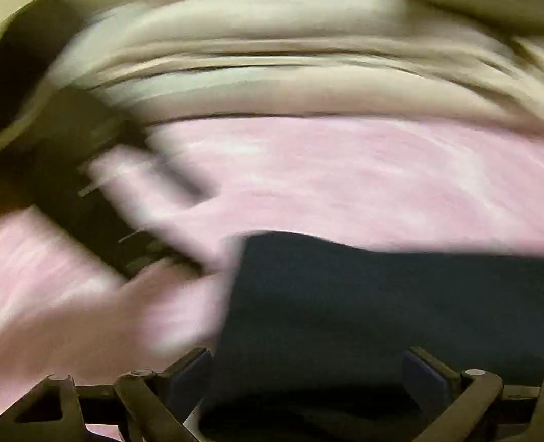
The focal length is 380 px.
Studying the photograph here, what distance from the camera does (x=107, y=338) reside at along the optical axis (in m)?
0.279

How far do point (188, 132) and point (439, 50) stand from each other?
41.2 centimetres

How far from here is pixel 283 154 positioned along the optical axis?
489mm

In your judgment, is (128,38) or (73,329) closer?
(73,329)

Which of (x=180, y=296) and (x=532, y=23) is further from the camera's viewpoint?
(x=532, y=23)

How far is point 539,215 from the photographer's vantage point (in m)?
0.331

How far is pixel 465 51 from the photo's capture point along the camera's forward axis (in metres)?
0.494

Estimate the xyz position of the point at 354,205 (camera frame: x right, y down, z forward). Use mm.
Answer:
(86, -17, 391)

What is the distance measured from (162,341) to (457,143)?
426 millimetres

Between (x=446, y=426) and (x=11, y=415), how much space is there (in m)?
0.093

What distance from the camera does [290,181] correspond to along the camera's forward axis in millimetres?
439

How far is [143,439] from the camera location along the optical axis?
0.203ft

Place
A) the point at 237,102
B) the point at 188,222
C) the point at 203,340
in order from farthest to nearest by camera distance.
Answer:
1. the point at 237,102
2. the point at 188,222
3. the point at 203,340

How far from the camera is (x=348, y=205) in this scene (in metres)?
0.393

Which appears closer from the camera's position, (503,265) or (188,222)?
(503,265)

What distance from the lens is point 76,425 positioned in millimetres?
60

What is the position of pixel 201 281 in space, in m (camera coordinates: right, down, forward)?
(-0.059, 0.050, 0.315)

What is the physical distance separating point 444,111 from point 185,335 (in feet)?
1.580

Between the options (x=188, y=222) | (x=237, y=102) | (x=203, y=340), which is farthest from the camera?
(x=237, y=102)

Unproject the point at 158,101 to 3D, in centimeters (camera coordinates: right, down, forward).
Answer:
(-20.1, -21.5, 63.4)

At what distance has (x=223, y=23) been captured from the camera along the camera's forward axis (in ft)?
1.944

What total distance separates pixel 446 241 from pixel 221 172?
0.919ft

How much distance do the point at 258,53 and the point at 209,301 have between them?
1.476ft
